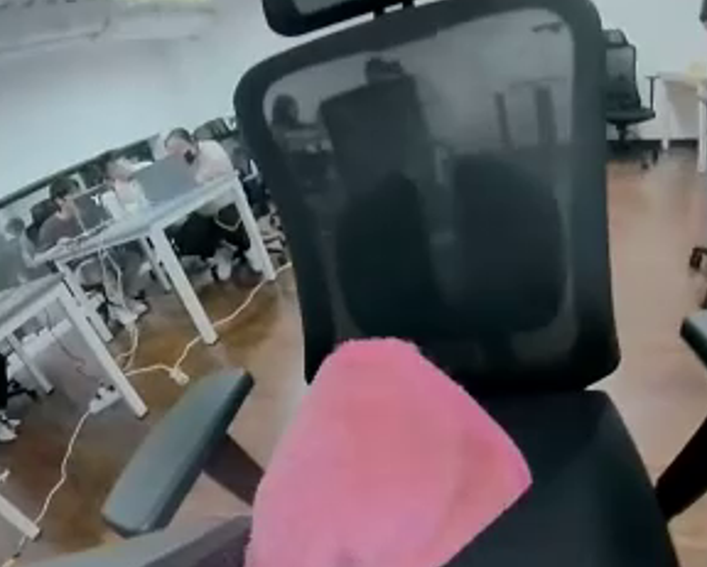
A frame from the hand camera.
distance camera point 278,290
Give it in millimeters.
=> about 2121 mm
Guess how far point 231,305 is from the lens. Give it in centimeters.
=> about 209.8 cm
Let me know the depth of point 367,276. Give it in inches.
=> about 19.8 in
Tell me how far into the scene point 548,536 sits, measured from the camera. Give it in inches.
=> about 11.7 in
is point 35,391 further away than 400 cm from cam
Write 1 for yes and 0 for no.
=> 0
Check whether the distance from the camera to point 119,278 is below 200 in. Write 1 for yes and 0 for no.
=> 1
